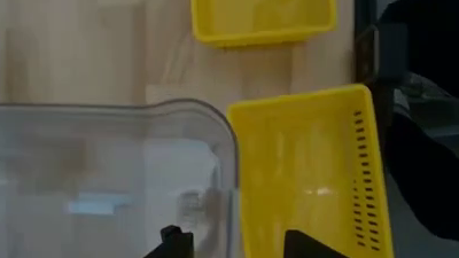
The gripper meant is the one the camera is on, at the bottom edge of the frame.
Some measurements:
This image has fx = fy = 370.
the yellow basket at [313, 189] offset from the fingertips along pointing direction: 25 cm
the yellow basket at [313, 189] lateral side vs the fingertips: Right
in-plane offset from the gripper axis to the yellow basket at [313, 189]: Right 9 cm, then down 7 cm
